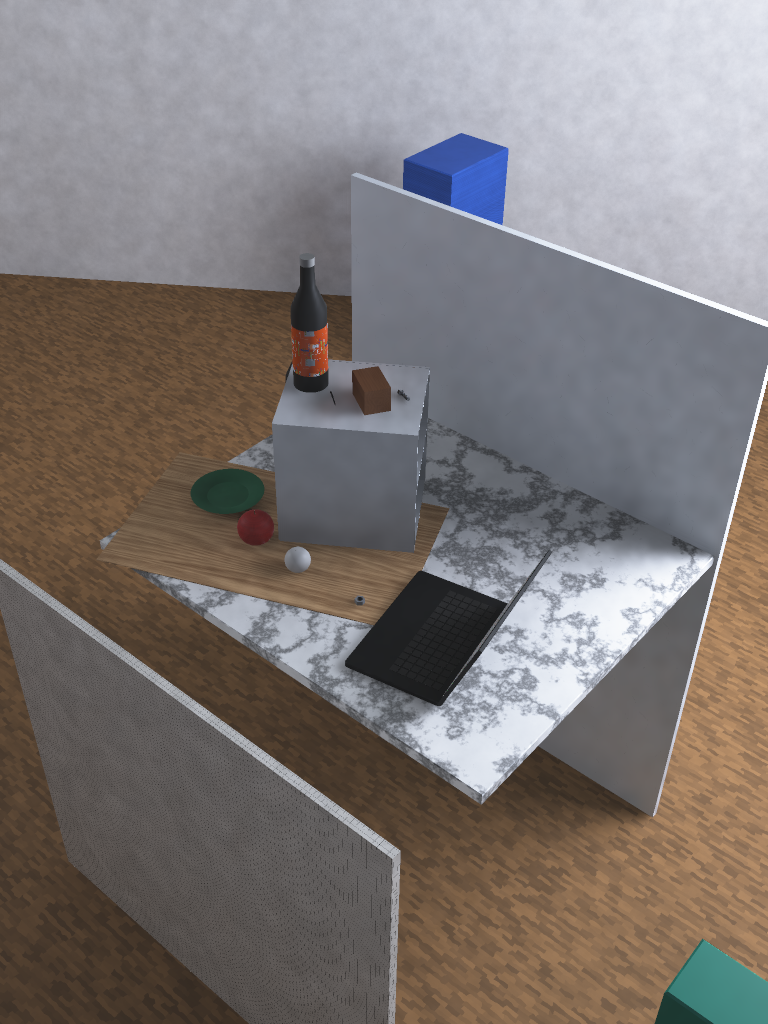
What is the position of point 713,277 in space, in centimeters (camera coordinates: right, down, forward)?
(145.6, -103.6, 517.4)

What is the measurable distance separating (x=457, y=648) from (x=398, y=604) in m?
0.173

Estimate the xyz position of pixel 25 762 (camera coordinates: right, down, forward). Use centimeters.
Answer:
(-101.5, 70.9, 331.5)

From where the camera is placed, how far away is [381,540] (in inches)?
101.80

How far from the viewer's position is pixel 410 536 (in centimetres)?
256.8

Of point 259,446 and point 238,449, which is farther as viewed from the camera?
point 238,449

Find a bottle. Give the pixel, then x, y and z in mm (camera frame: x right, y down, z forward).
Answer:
(309, 332), at (-154, -371, 2422)

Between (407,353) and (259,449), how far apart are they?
0.444m

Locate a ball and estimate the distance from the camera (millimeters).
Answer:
(297, 559), 2503 millimeters

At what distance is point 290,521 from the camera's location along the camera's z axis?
2.583 meters

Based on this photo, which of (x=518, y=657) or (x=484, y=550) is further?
(x=484, y=550)

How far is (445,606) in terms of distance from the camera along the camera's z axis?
8.024ft

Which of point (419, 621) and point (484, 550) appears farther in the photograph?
point (484, 550)

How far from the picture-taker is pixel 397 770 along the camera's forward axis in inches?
130.22

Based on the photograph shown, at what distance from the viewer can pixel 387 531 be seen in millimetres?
2567

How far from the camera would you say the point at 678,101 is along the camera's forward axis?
15.465ft

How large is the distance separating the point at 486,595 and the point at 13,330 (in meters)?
3.405

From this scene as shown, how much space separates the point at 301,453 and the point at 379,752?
4.001 ft

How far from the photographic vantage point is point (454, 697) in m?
2.271
